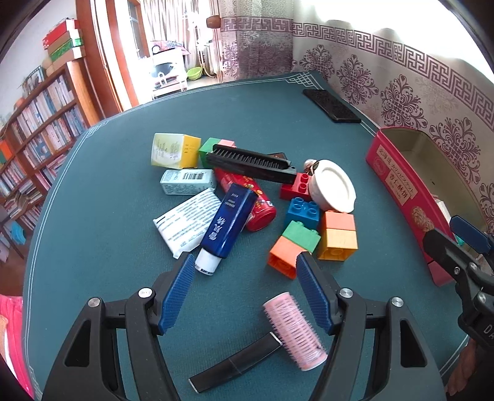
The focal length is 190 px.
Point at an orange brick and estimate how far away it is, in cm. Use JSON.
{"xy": [282, 258], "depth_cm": 14.9}
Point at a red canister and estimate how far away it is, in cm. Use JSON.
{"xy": [263, 213], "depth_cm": 18.1}
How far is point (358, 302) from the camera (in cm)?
6.4
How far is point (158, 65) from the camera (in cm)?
202.7
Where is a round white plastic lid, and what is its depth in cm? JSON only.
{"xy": [332, 190], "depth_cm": 18.7}
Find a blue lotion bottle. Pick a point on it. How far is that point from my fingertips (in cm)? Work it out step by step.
Where the fingertips would meet: at (244, 255), depth ≈ 13.1 cm
Blue lotion bottle: at (232, 215), depth ≈ 16.6 cm
Ahead = object depth - fingertip depth = 16.6 - 13.1 = 3.5 cm
Right of the fingertips ≈ -1.0 cm
Down from the fingertips ≈ -2.7 cm
Straight-line distance = √(ahead² + right² + down²) = √(3.5² + (-1.0)² + (-2.7)²) = 4.5 cm
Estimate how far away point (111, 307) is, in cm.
6.3
